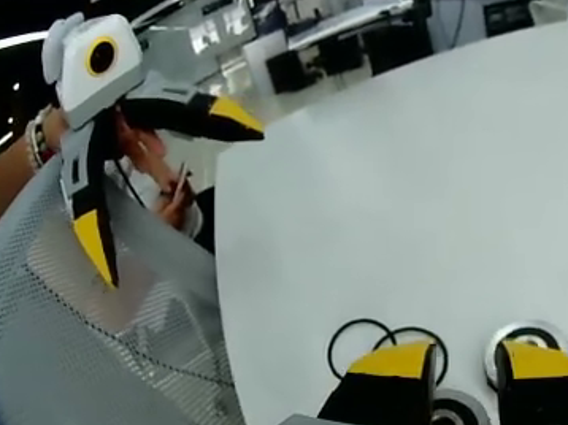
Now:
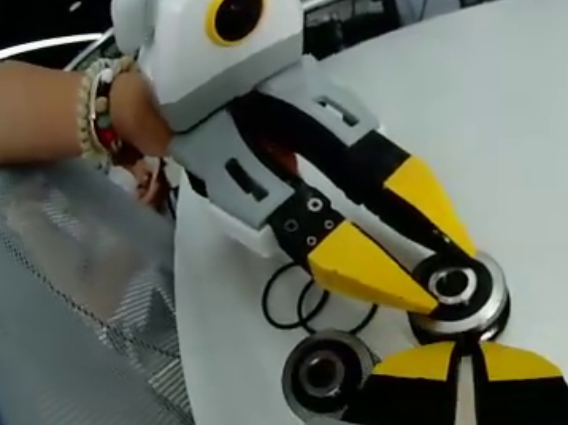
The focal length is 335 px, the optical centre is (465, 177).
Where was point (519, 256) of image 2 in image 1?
[566, 315]
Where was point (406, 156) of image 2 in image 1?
moved
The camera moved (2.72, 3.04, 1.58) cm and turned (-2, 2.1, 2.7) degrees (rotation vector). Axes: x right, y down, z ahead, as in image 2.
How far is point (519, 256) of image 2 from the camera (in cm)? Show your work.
In image 1: (566, 315)
Lens distortion: too large to triangulate
Depth by eye ~ 15.8 cm
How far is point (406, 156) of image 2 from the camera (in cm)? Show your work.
In image 1: it moved, so can't triangulate
Depth by eye ~ 13.8 cm
